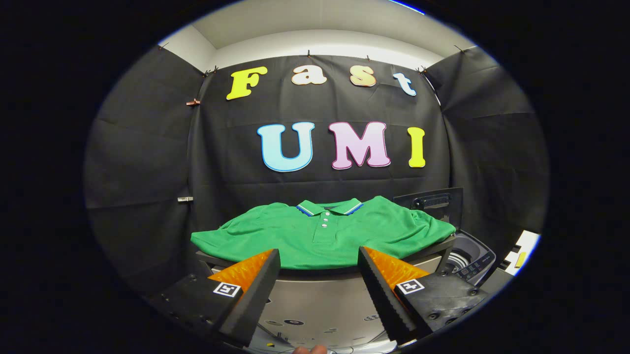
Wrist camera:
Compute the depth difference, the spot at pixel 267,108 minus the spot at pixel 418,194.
0.35 m.
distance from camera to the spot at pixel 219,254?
0.17 m.
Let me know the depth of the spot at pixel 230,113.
0.81 m.
